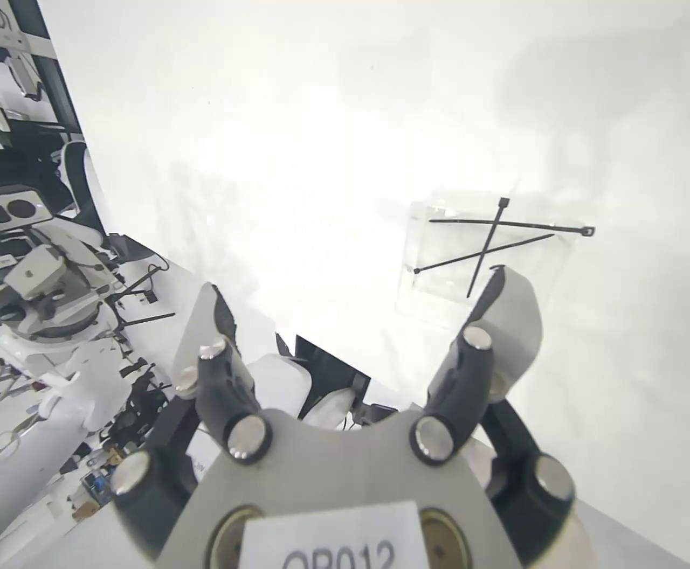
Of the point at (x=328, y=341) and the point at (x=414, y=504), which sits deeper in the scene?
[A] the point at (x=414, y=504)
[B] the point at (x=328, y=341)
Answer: B
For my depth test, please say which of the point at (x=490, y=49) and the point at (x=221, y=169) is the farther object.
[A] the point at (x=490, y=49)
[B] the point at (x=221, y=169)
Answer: B
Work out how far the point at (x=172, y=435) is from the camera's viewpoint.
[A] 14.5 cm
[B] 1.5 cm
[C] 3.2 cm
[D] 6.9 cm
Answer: D
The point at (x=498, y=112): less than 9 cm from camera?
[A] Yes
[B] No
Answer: B
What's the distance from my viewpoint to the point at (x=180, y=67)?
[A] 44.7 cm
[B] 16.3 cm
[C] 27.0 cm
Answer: C
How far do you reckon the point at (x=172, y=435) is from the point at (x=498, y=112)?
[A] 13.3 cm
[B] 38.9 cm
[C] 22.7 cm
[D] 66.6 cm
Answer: C
